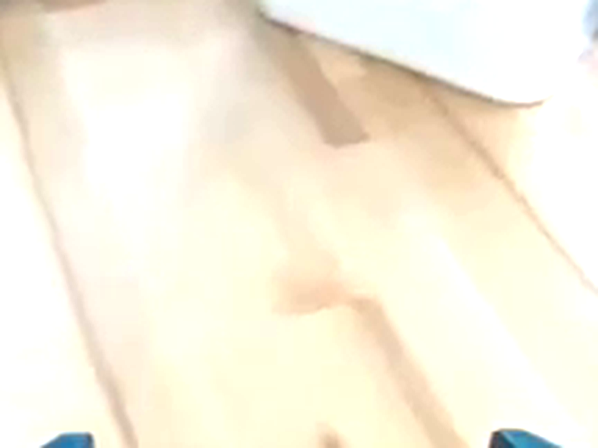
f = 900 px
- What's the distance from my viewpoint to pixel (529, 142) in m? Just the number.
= 0.471
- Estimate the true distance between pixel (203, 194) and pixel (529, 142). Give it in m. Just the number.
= 0.169
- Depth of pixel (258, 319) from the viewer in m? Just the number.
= 0.372
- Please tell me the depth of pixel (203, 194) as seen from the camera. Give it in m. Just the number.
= 0.426
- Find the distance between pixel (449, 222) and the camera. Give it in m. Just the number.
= 0.423
